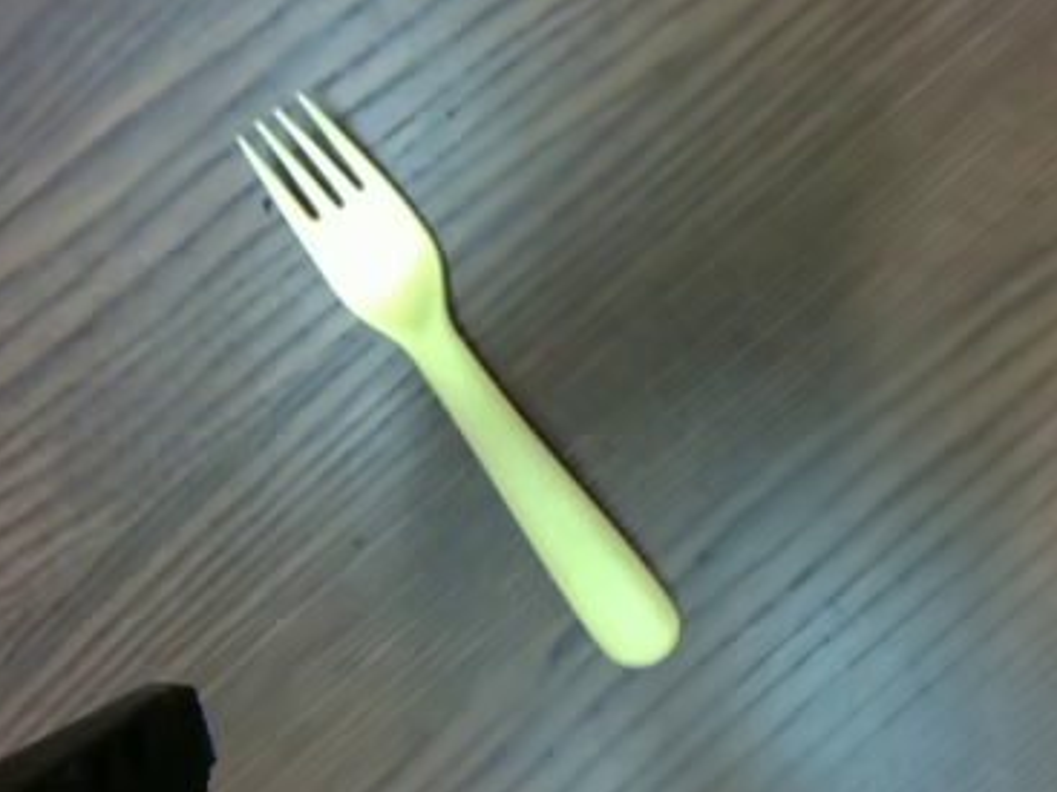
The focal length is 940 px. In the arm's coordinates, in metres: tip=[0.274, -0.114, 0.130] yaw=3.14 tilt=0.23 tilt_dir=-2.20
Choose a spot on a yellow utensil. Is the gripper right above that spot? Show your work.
Yellow utensil: at (361, 228)
Where the gripper would land: (562, 403)
Error right in the picture ~ -0.045 m
Error up in the picture ~ 0.043 m
Picture right, in the arm's axes = (cos(yaw), sin(yaw)) = (cos(3.14), sin(3.14)) = (-1.000, 0.002)
Picture up, in the arm's axes = (-sin(yaw), cos(yaw)) = (-0.002, -1.000)
Move = error right * picture right + error up * picture up = -0.045 * (-1.000, 0.002) + 0.043 * (-0.002, -1.000) = (0.045, -0.043) m
Target = tip + move = (0.274, -0.114) + (0.045, -0.043) = (0.319, -0.157) m
Length of the move = sqrt(0.045**2 + (-0.043)**2) = 0.062 m
Lined up (within 0.02 m)? 0.062 >= 0.02, so no
